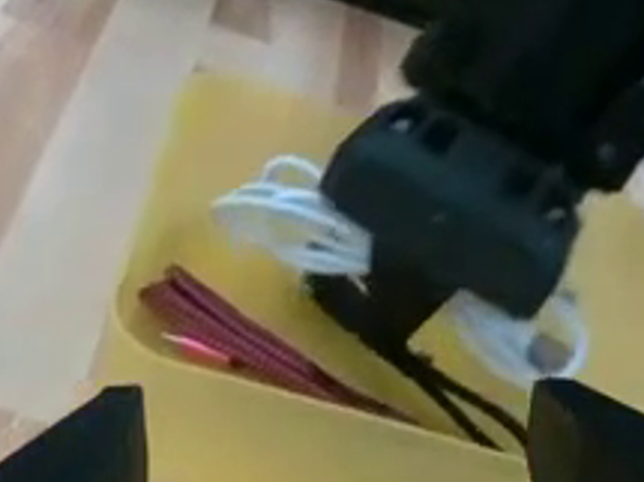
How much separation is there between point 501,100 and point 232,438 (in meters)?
0.118

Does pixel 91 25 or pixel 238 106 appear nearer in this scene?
pixel 238 106

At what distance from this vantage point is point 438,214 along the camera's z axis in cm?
20.8

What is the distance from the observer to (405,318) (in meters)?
0.318

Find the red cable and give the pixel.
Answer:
(238, 333)

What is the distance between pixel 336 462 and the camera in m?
0.275

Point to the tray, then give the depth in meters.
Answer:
[286, 444], 0.272 meters

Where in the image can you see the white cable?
(295,223)

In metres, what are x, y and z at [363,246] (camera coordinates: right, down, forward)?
(0.012, 0.002, 0.295)

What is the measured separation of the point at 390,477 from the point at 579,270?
5.38 inches

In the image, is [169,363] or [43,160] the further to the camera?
[43,160]

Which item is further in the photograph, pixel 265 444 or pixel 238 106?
pixel 238 106

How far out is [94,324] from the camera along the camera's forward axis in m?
0.326

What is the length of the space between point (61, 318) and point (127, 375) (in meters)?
0.074

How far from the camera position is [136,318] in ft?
1.064

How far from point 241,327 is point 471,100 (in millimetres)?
118

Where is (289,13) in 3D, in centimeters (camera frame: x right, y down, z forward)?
(-1.8, -11.6, 49.7)

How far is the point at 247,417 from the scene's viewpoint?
264 mm

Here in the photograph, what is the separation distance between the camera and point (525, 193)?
21.6 cm

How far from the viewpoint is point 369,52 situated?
0.498m
